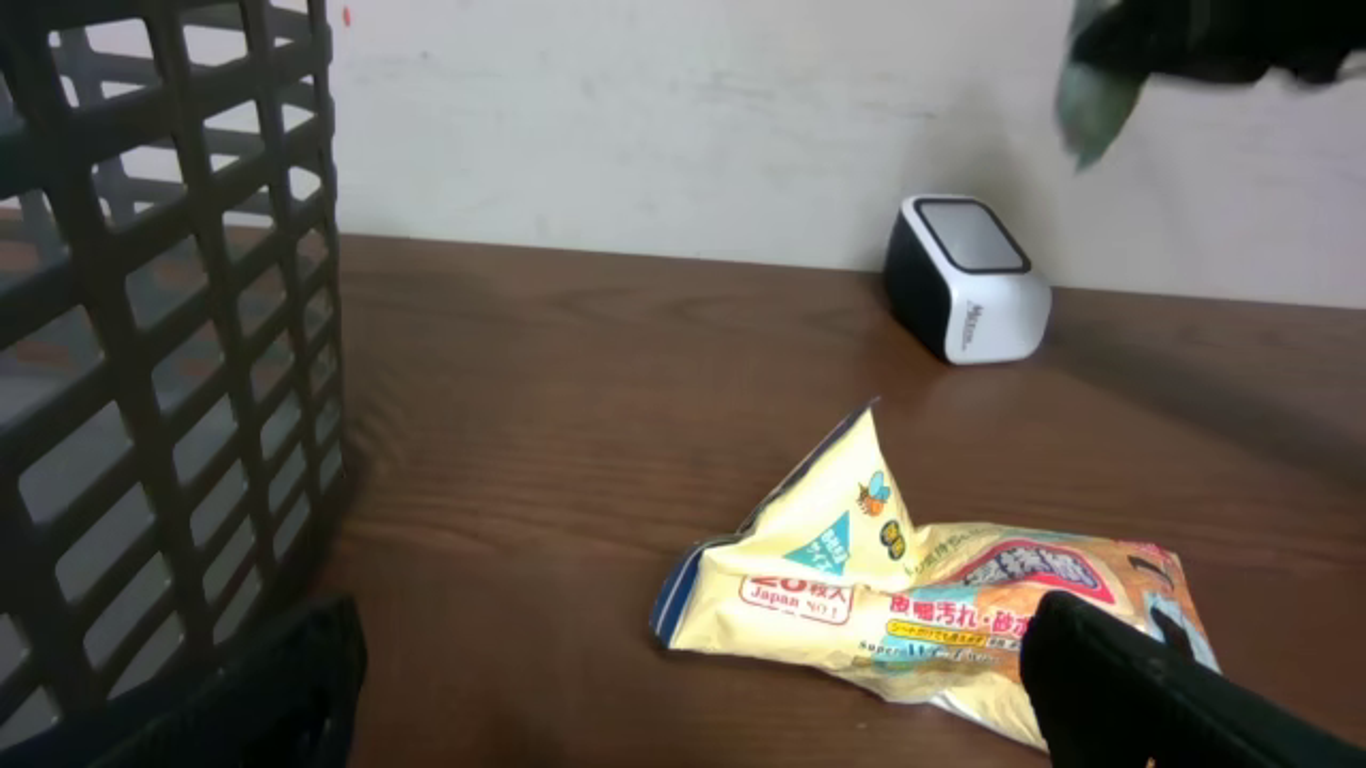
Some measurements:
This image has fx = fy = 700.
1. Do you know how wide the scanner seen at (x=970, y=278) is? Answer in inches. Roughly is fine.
5 in
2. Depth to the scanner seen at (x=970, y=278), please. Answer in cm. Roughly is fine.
48 cm
